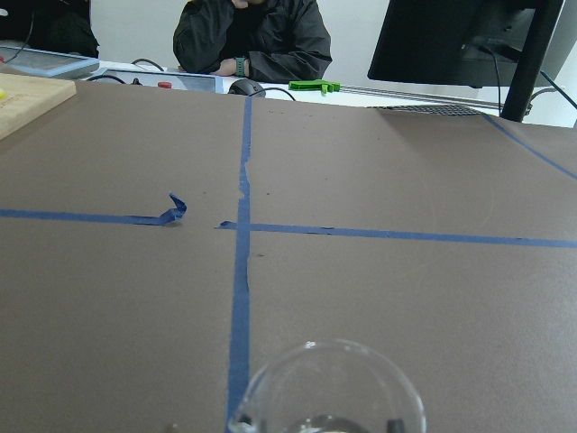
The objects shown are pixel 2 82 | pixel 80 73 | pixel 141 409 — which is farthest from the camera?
pixel 80 73

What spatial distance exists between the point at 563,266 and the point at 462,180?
6.08 inches

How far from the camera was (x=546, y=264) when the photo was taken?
322 mm

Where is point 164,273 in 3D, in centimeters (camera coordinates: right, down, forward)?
(-7.8, 3.6, 25.9)

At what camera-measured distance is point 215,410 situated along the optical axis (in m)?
0.181

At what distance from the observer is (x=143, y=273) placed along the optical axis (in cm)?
25.6

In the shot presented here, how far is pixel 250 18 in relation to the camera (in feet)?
4.214

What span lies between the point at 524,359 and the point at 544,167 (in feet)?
1.271

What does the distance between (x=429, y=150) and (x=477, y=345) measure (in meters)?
0.347

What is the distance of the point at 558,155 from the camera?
22.92 inches

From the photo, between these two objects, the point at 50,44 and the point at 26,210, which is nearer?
the point at 26,210

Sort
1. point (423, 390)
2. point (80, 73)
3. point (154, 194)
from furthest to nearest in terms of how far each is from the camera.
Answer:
point (80, 73)
point (154, 194)
point (423, 390)

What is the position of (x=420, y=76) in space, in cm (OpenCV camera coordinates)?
(23.6, -25.0, 75.1)

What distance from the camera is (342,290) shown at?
0.870 ft

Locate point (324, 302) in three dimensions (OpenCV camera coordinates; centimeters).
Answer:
(2.1, 5.3, 25.3)

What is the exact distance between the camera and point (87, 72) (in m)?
1.045

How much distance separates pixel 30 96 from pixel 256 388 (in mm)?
452

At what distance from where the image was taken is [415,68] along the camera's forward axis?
0.736 metres

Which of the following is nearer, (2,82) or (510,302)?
(510,302)

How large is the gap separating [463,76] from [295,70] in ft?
1.907

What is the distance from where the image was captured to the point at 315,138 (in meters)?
0.523

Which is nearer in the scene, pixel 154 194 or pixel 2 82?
pixel 154 194

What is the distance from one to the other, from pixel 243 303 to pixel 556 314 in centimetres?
20.2
